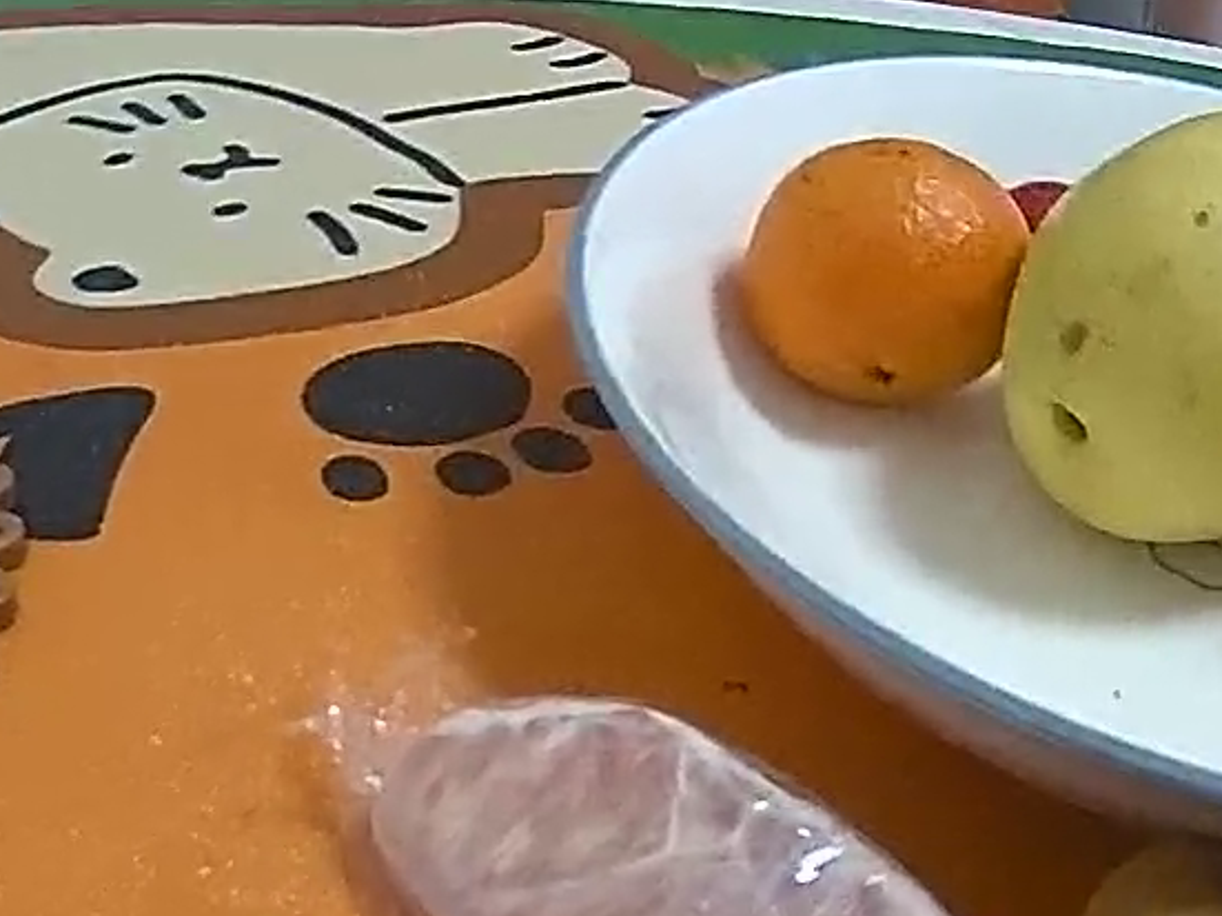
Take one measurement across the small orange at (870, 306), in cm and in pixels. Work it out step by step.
Actual size ≈ 4.2 cm
Endpoints: (846, 400), (913, 140)
Apparent size = √((913 − 846)² + (400 − 140)²) = 268 px
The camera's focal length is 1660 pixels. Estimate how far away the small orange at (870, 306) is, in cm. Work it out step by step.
Depth = focal length × actual size ÷ apparent size = 1660 × 4.2 ÷ 268 = 26.0 cm
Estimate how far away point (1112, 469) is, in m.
0.215
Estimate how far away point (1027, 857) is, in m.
0.199
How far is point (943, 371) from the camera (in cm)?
24.6
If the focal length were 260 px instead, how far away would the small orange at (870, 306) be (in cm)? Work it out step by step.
Depth = focal length × actual size ÷ apparent size = 260 × 4.2 ÷ 268 = 4.1 cm
